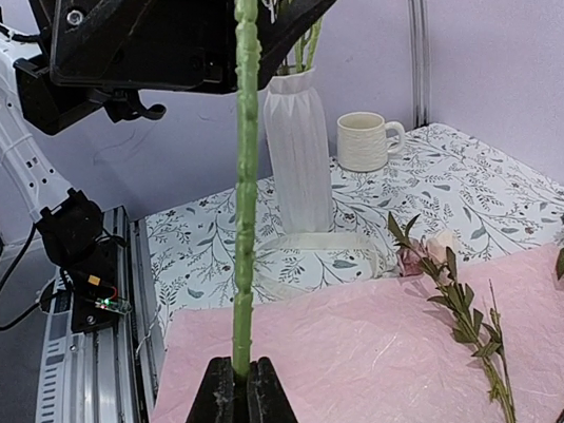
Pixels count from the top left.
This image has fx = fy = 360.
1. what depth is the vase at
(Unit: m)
Roughly 0.424 m.
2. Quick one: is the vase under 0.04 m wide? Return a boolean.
False
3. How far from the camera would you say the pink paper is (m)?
That's 0.317 m.
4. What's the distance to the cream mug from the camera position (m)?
About 0.618 m.
